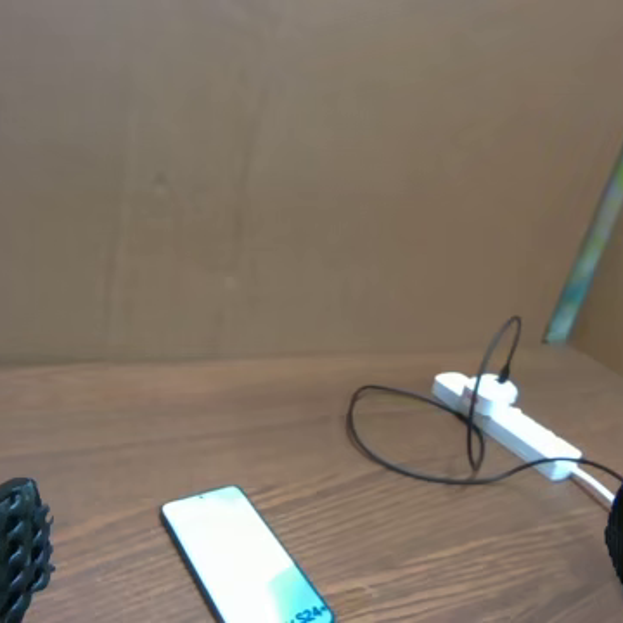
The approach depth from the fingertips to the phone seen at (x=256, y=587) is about 0.21 meters.
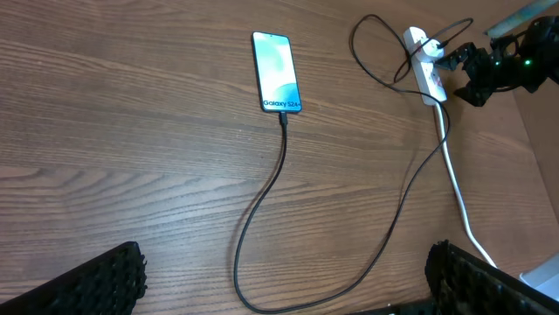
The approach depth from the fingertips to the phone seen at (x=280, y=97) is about 0.42 meters.
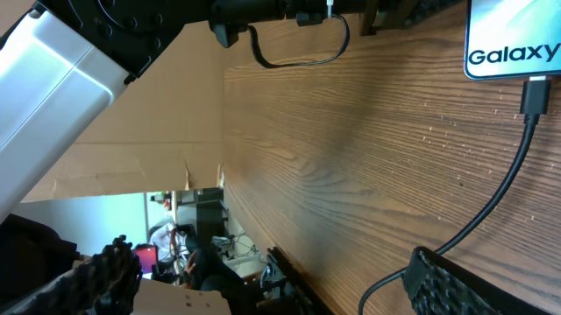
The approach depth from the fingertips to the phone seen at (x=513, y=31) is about 0.13 meters.
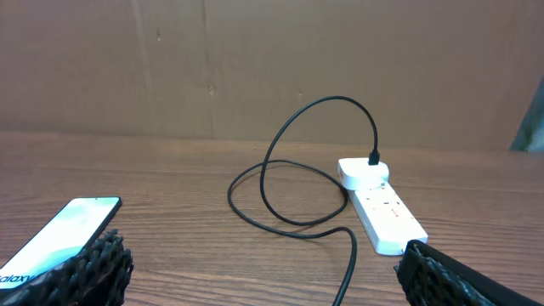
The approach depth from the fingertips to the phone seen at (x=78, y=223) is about 0.22 meters.
